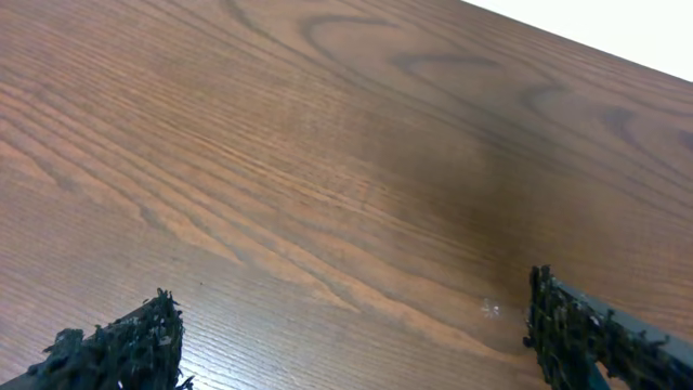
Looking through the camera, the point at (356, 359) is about 284 millimetres away.
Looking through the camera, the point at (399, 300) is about 298 millimetres away.
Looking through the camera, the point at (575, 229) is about 325 millimetres away.
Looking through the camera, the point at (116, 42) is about 350 millimetres away.
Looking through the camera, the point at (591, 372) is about 65 millimetres away.
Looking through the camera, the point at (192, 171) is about 318 millimetres away.
